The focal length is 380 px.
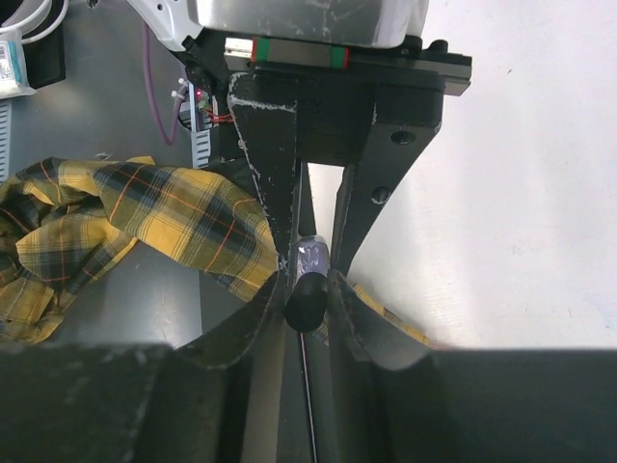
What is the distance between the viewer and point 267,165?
0.474 feet

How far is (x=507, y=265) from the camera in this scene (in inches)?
16.84

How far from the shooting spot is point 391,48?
12.0 centimetres

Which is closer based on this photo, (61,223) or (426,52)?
(426,52)

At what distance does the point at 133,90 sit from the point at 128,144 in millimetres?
92

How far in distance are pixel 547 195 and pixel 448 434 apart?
485 mm

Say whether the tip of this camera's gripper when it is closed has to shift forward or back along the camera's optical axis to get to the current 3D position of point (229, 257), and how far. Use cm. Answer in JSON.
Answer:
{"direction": "forward", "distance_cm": 31.6}

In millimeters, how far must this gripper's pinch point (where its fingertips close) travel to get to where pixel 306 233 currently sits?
338

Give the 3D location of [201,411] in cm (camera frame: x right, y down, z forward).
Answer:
(-1.4, 2.3, 4.9)

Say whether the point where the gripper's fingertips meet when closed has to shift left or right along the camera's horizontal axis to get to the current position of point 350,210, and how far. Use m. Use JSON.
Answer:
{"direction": "right", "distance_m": 0.019}

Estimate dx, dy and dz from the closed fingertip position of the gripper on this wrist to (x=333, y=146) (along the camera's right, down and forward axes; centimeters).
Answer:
(1.2, -5.7, 1.6)

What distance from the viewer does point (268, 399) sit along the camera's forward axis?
92 mm

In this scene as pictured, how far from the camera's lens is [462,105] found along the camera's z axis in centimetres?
47.4

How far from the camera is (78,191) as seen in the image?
48.1 centimetres

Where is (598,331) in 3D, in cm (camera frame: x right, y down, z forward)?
(30.7, 10.1, 39.6)

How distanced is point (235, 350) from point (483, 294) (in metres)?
0.415

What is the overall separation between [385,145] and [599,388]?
0.351 feet

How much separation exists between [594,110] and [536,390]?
1.769 feet

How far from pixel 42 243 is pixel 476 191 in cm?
54.8

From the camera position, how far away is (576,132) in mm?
438

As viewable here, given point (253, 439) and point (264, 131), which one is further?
point (264, 131)

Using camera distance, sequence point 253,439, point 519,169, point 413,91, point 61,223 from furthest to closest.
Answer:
1. point 61,223
2. point 519,169
3. point 413,91
4. point 253,439

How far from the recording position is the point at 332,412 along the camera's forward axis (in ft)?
1.453

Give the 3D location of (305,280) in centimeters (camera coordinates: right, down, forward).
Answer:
(-0.2, 1.9, 16.2)

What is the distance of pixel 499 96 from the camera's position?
465 mm

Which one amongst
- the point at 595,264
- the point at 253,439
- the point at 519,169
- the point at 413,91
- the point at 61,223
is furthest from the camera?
the point at 61,223
